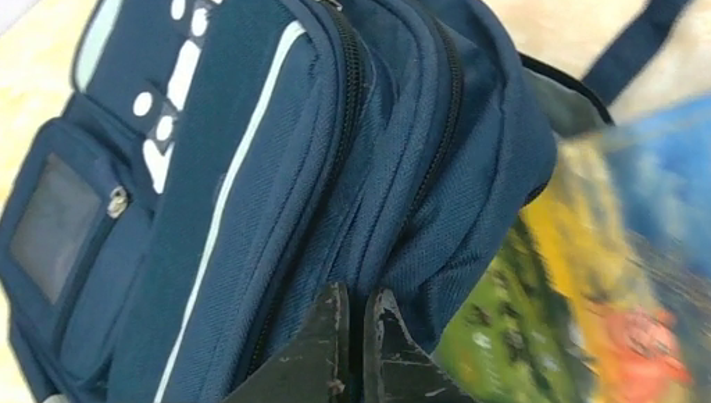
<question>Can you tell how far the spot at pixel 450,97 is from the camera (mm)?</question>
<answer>The distance between the lens and the spot at pixel 450,97 is 150 mm.</answer>
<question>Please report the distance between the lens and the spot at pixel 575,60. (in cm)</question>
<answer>From the lens, the spot at pixel 575,60 is about 34.9 cm away.</answer>
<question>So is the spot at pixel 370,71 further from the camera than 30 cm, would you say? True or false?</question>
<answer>false</answer>
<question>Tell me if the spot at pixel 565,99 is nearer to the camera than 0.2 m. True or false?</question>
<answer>false</answer>
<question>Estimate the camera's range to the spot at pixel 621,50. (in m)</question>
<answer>Relative to the camera, the spot at pixel 621,50 sits at a depth of 0.338 m.</answer>
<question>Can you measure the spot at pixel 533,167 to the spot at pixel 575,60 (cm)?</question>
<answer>distance from the spot at pixel 533,167 to the spot at pixel 575,60 is roughly 22.1 cm</answer>
